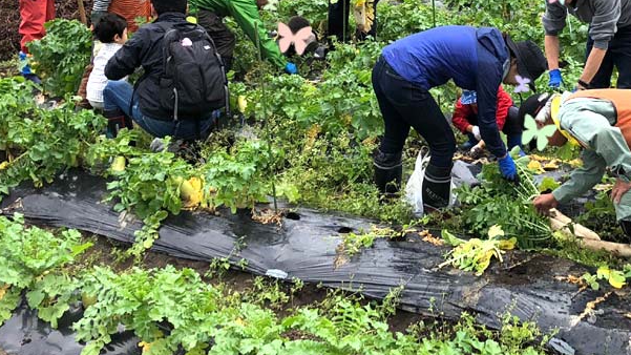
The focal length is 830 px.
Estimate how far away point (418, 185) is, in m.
4.66
